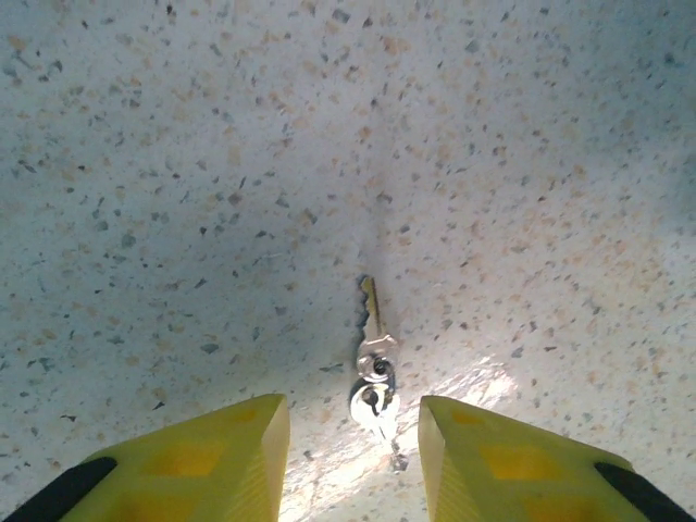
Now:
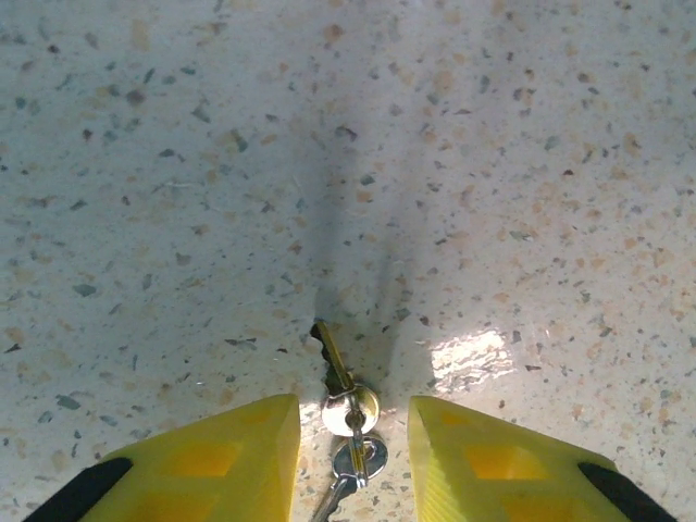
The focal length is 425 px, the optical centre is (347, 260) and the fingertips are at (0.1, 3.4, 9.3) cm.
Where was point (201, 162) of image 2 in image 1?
[286, 236]
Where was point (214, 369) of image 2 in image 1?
[314, 394]
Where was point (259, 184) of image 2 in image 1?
[329, 245]
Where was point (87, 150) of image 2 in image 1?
[204, 242]
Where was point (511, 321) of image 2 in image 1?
[526, 314]
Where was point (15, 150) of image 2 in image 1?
[153, 251]
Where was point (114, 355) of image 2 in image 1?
[236, 396]
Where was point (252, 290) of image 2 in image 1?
[335, 325]
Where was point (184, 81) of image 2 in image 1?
[267, 181]
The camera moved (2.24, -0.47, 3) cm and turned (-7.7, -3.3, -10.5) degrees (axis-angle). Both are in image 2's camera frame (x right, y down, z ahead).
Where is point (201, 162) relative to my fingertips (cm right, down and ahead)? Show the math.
Match in image 1: (286, 236)
Lens distortion: small
Corrected for the turn = (286, 236) rotated by (7.7, 3.3, 10.5) degrees = (321, 170)
Shift in x = 321 - 201 = 120 px
Pixels from centre = 321 - 347 = -26 px
Depth = (focal length × move right - pixels from centre × move ahead) / shift = (425 × 2.24 - (-26) × 3) / 120 = (952 - (-78)) / 120 = 1030 / 120 = 8.6 cm
Right of the camera = (x - centre x) × depth / focal length = (201 - 347) × 8.6 / 425 = -3.0 cm
Down from the camera = (y - centre y) × depth / focal length = (162 - 260) × 8.6 / 425 = -2.0 cm
Offset = (right, down, depth) - fingertips = (-3.0, -2.0, 8.6) - (0.1, 3.4, 9.3) = (-3.1, -5.4, -0.7) cm
Would closing now pinch that exact spot? no
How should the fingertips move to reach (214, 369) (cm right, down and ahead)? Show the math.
Match in image 1: (314, 394)
Lens distortion: small
Corrected for the turn = (314, 394) rotated by (7.7, 3.3, 10.5) degrees = (321, 328)
Shift in x = 321 - 214 = 107 px
Pixels from centre = 321 - 347 = -26 px
Depth = (focal length × move right - pixels from centre × move ahead) / shift = (425 × 2.24 - (-26) × 3) / 107 = (952 - (-78)) / 107 = 1030 / 107 = 9.6 cm
Right of the camera = (x - centre x) × depth / focal length = (214 - 347) × 9.6 / 425 = -3.0 cm
Down from the camera = (y - centre y) × depth / focal length = (369 - 260) × 9.6 / 425 = 2.5 cm
Offset = (right, down, depth) - fingertips = (-3.0, 2.5, 9.6) - (0.1, 3.4, 9.3) = (-3.1, -0.9, 0.3) cm
Would closing now pinch that exact spot? maybe
